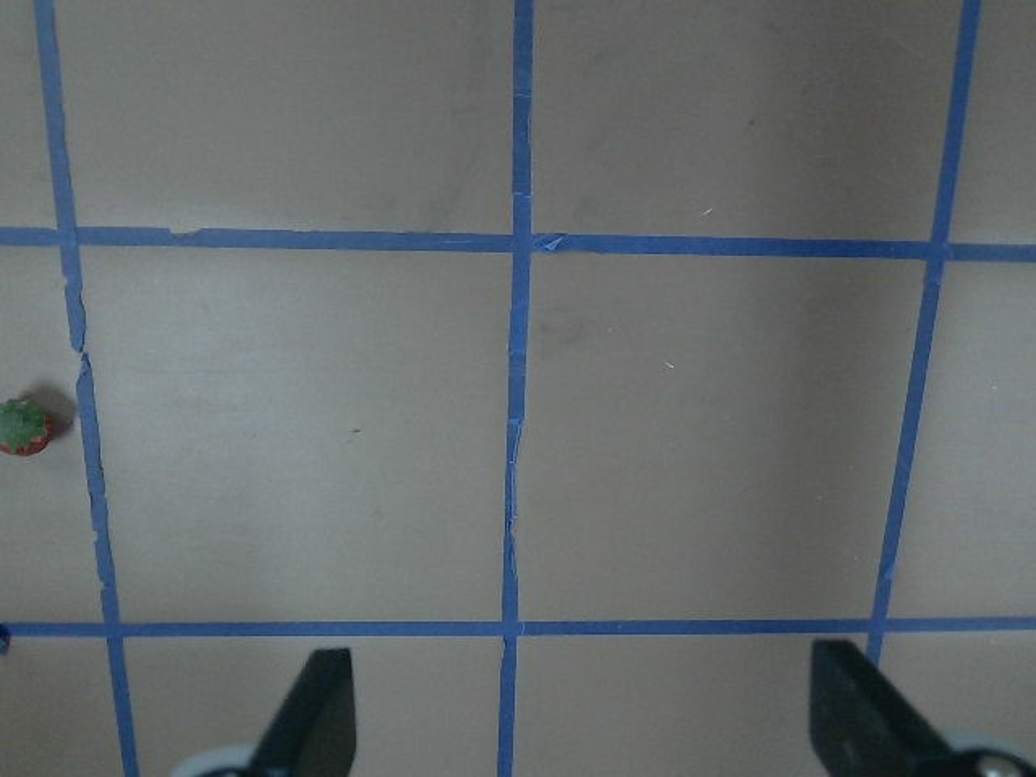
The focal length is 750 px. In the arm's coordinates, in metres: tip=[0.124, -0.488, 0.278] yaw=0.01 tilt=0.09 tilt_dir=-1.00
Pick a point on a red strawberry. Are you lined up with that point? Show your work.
Red strawberry: at (26, 428)
Going straight down, the gripper lands at: (522, 404)
Offset right in the image ~ -0.264 m
Offset up in the image ~ 0.001 m
Image right, in the arm's axes = (cos(yaw), sin(yaw)) = (cos(0.01), sin(0.01)) = (1.000, 0.010)
Image up, in the arm's axes = (-sin(yaw), cos(yaw)) = (-0.010, 1.000)
Move = offset right * image right + offset up * image up = -0.264 * (1.000, 0.010) + 0.001 * (-0.010, 1.000) = (-0.264, -0.002) m
New position = tip + move = (0.124, -0.488) + (-0.264, -0.002) = (-0.140, -0.490) m
Distance to move = sqrt((-0.264)**2 + (-0.002)**2) = 0.264 m
Lined up (within 0.02 m)? 0.264 >= 0.02, so no
